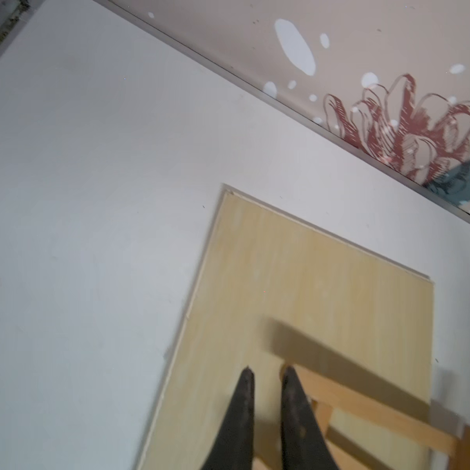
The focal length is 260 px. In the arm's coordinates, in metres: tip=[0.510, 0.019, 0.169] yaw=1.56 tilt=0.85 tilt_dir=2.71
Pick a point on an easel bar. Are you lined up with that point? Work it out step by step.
Easel bar: at (360, 403)
Spot straight below the gripper: (193, 340)
Offset right in the picture ≈ 0.141 m
Offset up in the picture ≈ -0.050 m
Picture right, in the arm's axes = (cos(yaw), sin(yaw)) = (cos(1.56), sin(1.56)) = (0.011, 1.000)
Picture up, in the arm's axes = (-sin(yaw), cos(yaw)) = (-1.000, 0.011)
Move = offset right * picture right + offset up * picture up = 0.141 * (0.011, 1.000) + (-0.050) * (-1.000, 0.011) = (0.052, 0.140) m
Target = tip + move = (0.510, 0.019) + (0.052, 0.140) = (0.562, 0.159) m
Distance to move = sqrt(0.052^2 + 0.140^2) = 0.149 m
Lined up (within 0.02 m)? 0.149 >= 0.02, so no
